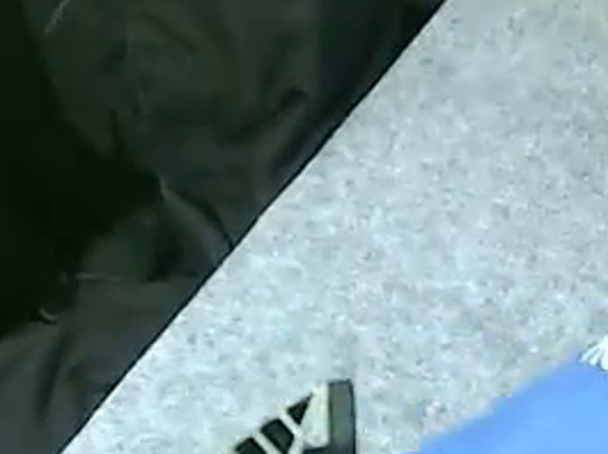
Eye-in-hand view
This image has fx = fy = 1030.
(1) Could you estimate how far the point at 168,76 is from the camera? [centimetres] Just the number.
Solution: 63.1
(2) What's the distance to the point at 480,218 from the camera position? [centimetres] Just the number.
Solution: 45.4
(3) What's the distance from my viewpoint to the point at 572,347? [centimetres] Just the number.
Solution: 39.5
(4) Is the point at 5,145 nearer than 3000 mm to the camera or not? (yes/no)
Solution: yes
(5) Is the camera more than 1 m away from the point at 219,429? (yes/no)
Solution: no
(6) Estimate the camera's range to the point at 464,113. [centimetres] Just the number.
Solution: 49.6
